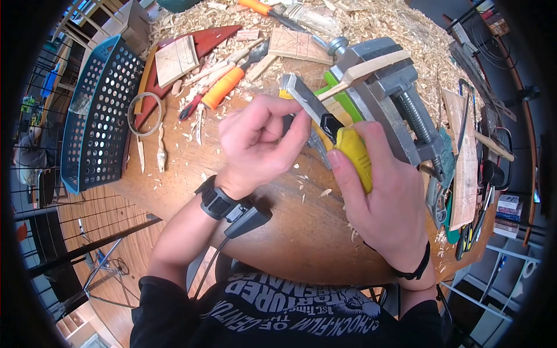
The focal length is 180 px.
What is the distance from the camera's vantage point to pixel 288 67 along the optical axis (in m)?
0.257

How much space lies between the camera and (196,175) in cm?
26.2

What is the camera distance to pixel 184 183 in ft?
0.862

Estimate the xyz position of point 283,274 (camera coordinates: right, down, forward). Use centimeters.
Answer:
(0.2, 17.2, 27.6)

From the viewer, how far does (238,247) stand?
10.57 inches

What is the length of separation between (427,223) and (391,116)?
0.907ft

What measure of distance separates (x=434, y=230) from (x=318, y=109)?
14.99 inches

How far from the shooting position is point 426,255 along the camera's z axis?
14.5 centimetres

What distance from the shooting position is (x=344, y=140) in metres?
0.141

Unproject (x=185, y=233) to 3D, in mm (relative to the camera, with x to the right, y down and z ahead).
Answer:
(-132, 80, 208)

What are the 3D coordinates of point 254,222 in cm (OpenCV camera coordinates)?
(-3.7, 6.1, 22.5)

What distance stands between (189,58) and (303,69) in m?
0.199

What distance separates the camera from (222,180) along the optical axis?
0.661ft

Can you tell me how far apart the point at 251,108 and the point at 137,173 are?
0.957ft

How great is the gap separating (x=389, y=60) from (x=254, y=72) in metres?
0.195

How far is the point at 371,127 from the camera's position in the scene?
0.119 metres

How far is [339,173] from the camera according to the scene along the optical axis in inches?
5.58

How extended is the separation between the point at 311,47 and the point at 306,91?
0.575 feet
